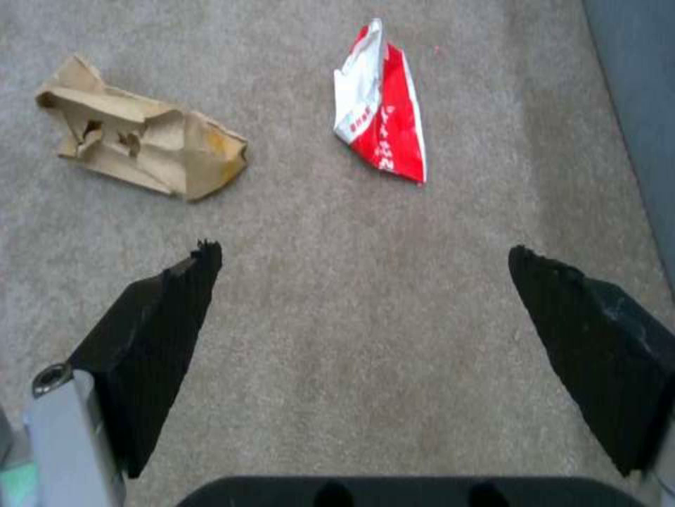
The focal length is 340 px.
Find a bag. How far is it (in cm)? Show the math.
Pixel: (140, 138)
Endpoints: (118, 179), (155, 99)
Apparent span = √((155 − 118)² + (179 − 99)²) = 88 px
Physical span ≈ 7.8 cm
Depth = focal length × physical span ÷ apparent span = 340 × 7.8 ÷ 88 = 30.1 cm
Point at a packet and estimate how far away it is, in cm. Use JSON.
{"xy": [381, 112], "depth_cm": 36.2}
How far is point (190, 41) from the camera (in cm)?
44.1
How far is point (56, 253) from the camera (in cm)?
31.5
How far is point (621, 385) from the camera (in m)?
0.079
